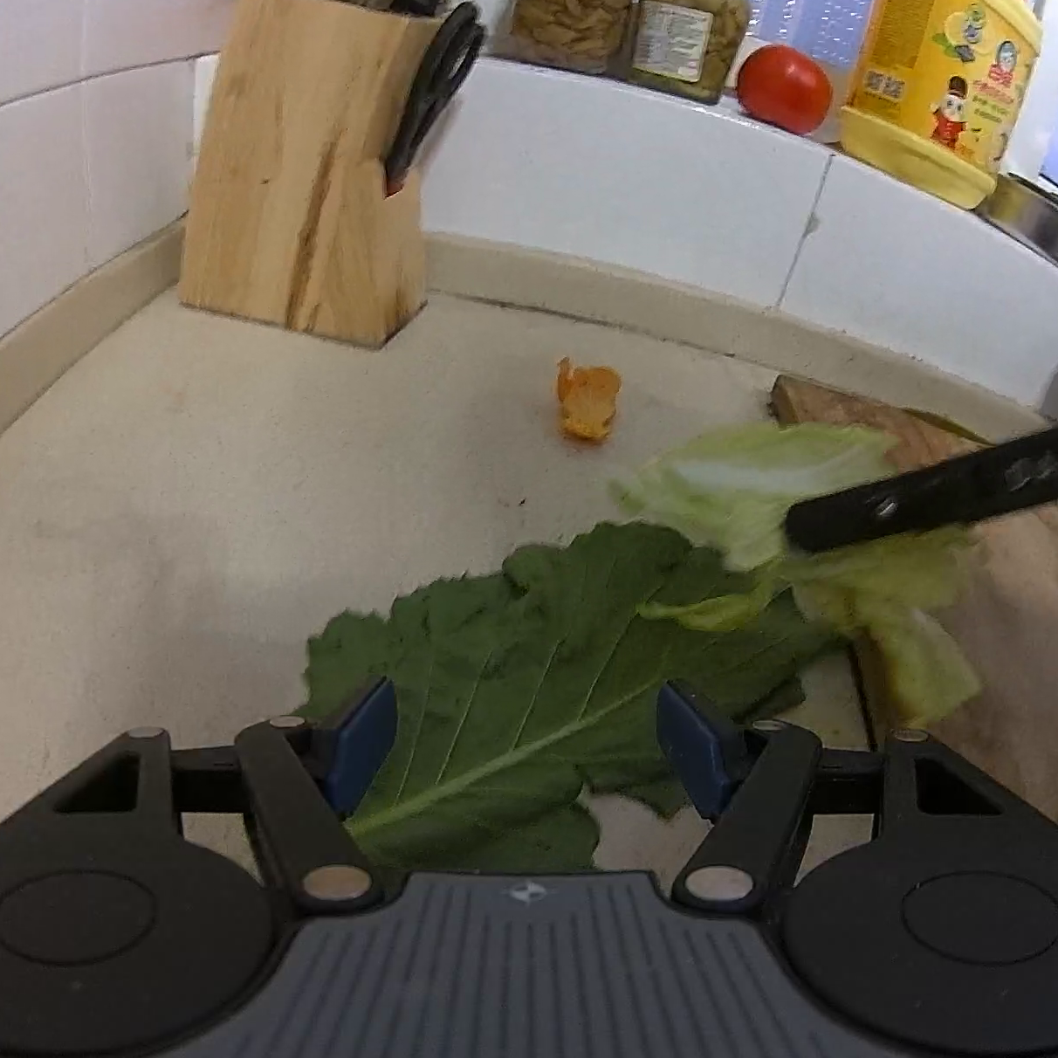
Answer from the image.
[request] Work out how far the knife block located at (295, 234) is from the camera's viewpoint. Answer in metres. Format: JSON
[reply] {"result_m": 0.325}
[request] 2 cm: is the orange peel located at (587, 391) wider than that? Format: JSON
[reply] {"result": true}
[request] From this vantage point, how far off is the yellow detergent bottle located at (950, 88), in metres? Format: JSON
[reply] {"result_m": 0.280}
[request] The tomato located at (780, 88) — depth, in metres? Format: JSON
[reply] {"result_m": 0.336}
